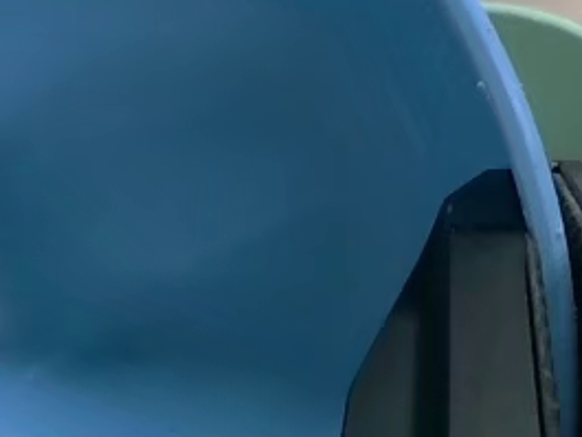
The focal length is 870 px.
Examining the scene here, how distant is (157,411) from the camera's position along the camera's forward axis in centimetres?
14.1

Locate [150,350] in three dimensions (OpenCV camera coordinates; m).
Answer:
(-0.021, 0.020, 0.143)

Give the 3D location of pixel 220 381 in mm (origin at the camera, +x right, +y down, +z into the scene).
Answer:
(-10, 24, 136)

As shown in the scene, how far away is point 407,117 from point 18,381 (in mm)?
83

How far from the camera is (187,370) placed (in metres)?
0.139

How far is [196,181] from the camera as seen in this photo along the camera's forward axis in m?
0.129

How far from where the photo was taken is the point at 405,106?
10.0cm

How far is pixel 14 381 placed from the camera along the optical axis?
0.494 ft

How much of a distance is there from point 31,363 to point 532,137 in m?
0.105

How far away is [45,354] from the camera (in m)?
0.150

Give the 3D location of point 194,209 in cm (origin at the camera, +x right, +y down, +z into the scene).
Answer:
(-1.4, -0.2, 13.2)

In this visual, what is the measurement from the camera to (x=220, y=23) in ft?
0.372

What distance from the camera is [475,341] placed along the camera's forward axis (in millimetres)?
65

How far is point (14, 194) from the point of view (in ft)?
0.484
